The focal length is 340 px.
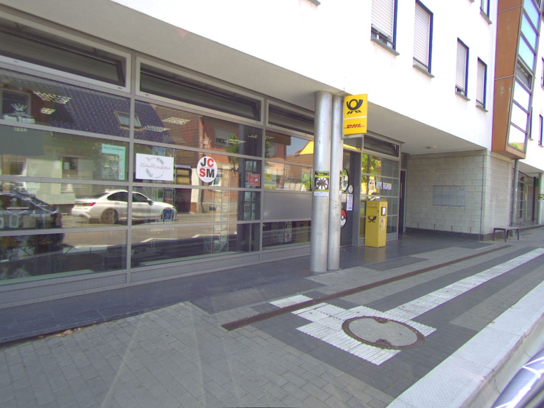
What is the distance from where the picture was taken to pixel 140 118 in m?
7.35

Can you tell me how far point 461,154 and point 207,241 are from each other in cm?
1013

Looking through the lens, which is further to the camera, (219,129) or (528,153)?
(528,153)

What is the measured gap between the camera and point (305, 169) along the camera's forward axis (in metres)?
7.22

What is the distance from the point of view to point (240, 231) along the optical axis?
7135 mm

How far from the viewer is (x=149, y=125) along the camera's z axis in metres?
8.22

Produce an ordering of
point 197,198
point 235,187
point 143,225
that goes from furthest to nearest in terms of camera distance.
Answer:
point 197,198
point 235,187
point 143,225

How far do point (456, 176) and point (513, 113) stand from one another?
255 cm

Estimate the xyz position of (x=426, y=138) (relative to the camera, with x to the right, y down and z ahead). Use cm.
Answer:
(458, -188, 1012)

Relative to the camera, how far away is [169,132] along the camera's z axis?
912cm

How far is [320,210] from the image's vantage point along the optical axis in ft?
19.1

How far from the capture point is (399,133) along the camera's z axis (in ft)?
31.6

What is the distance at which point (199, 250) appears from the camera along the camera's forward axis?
23.2 ft

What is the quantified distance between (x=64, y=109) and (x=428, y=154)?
469 inches

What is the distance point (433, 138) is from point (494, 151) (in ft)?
10.7

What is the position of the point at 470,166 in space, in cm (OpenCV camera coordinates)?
(688, -126, 1194)

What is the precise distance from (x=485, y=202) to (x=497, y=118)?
2.75m

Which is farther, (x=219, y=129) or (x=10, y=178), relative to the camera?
(x=219, y=129)

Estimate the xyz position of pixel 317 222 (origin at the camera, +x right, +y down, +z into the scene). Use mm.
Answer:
(784, 315, 5861)

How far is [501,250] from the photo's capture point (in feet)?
30.5

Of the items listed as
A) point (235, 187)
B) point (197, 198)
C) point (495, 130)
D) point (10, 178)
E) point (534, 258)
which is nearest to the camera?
point (10, 178)

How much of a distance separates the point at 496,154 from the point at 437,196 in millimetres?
2325

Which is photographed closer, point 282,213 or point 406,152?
point 282,213
